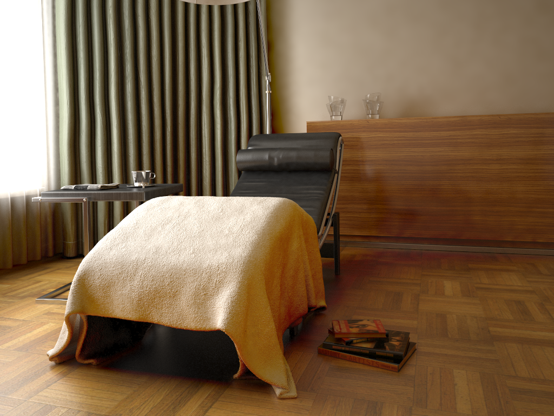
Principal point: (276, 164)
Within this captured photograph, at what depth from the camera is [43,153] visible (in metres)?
3.05

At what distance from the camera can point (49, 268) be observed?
2897mm

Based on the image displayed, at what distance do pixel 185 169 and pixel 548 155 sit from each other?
8.01ft

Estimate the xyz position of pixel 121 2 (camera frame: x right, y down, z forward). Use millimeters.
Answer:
(-1061, -1107, 3259)

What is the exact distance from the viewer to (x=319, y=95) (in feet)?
12.7

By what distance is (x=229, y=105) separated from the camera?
3649 millimetres

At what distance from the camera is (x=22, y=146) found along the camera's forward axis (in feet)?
9.35

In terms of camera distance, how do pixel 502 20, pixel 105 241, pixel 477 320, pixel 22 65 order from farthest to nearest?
1. pixel 502 20
2. pixel 22 65
3. pixel 477 320
4. pixel 105 241

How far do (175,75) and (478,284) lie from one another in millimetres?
2423

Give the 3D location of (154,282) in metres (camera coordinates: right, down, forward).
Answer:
(-0.37, 0.36, 1.45)

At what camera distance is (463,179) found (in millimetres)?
3141

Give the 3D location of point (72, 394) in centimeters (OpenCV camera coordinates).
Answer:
(-59, 66, 138)

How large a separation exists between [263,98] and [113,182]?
4.24ft

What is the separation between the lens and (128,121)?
10.7 ft

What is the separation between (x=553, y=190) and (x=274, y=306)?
89.5 inches

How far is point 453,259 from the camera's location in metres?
2.96

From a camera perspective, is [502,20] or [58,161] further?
[502,20]

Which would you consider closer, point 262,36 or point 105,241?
point 105,241

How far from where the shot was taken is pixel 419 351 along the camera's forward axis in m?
1.63

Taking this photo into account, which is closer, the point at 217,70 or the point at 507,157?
the point at 507,157

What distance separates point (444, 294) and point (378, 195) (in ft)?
3.72

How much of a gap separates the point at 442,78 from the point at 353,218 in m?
1.26

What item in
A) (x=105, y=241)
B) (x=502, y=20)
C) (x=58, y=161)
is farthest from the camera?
(x=502, y=20)
